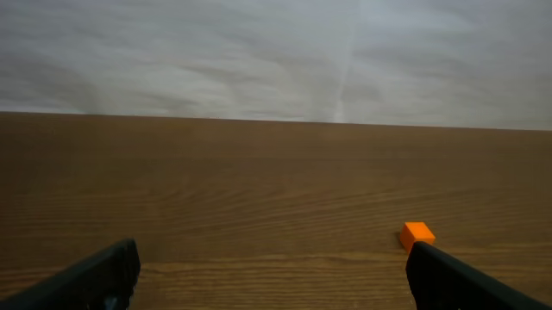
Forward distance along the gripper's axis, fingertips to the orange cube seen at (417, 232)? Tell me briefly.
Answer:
7.4 in in the pointing direction.
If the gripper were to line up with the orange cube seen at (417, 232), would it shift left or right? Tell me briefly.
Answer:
right
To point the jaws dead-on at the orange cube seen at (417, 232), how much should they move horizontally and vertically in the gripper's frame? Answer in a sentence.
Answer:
You'd move 6.6 in right and 6.0 in down.
